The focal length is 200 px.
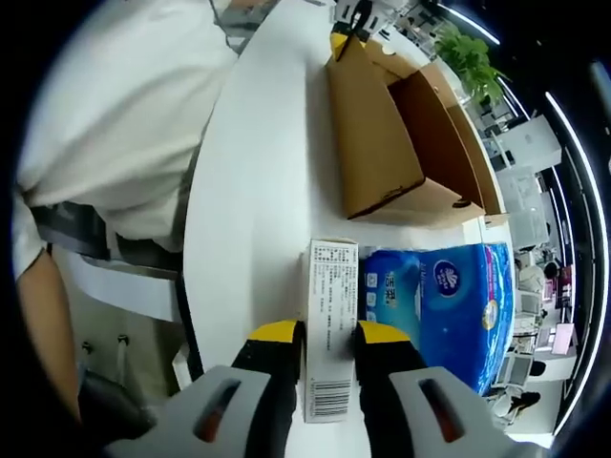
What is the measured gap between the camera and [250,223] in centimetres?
15.5

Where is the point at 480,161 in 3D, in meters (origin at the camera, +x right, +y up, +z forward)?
(0.323, 0.145, 0.295)

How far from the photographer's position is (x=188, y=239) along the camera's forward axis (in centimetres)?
12.9

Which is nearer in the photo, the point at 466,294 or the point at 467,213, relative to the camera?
the point at 466,294

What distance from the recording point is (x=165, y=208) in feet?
0.613

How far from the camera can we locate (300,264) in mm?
167

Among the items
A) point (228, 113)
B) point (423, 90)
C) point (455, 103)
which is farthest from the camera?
point (455, 103)

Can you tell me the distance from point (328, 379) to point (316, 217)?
135 millimetres

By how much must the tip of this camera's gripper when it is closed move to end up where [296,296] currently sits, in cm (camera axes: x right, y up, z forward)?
(-3.2, 0.3, 3.2)

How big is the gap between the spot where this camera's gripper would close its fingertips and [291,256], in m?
0.064

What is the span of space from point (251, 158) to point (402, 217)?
15.6 centimetres

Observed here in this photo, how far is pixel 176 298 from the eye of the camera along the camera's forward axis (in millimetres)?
180

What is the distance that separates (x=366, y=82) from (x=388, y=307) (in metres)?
0.218

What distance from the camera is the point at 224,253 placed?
0.461 feet

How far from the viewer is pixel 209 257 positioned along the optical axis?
5.29 inches

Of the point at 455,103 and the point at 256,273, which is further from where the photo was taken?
the point at 455,103

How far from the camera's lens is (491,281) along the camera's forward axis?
0.287 ft

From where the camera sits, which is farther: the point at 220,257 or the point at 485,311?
the point at 220,257

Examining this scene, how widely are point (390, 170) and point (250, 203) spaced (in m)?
0.115

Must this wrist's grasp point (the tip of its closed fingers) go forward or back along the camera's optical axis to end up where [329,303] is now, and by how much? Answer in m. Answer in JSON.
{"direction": "back", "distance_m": 0.025}

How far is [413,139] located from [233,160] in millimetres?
272

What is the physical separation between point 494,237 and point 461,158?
0.451 meters

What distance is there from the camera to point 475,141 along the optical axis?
29.9cm

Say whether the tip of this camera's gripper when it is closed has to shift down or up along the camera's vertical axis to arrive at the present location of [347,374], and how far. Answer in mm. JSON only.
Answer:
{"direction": "down", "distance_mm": 25}

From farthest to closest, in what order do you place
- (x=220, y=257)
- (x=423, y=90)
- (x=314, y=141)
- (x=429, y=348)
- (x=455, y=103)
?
(x=455, y=103) > (x=423, y=90) > (x=314, y=141) > (x=220, y=257) > (x=429, y=348)

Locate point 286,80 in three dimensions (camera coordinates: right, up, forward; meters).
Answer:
(-0.047, 0.205, 0.210)

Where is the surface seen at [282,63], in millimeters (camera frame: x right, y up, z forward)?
(-59, 253, 215)
